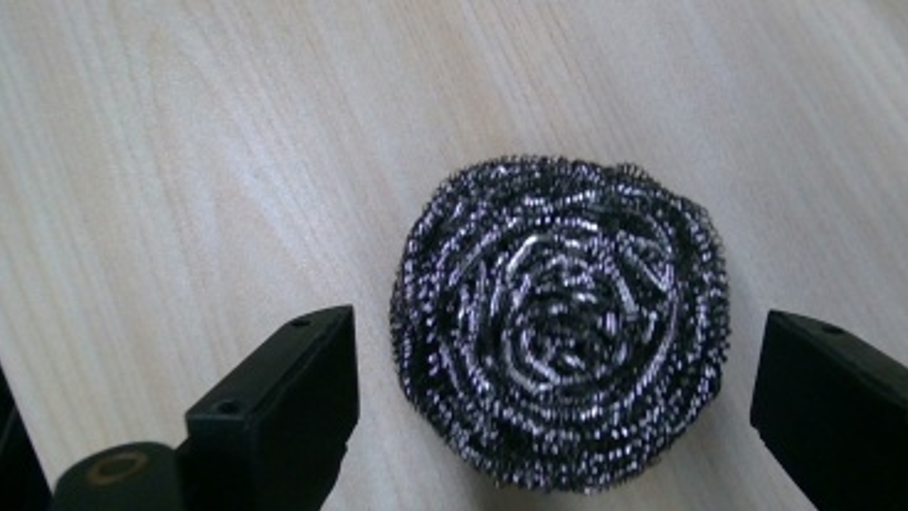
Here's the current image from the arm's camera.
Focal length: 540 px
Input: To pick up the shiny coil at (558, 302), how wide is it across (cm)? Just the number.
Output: 5.5
